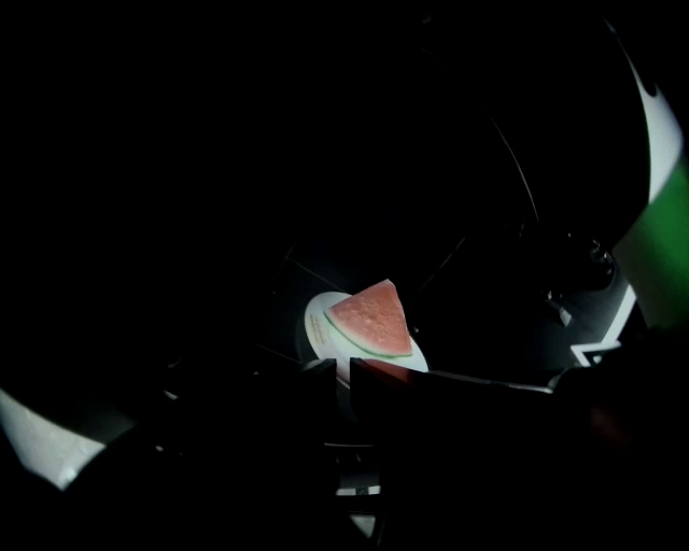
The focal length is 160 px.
Looking at this photo, what's the depth of point (444, 265)? Roughly is fine.

13 inches

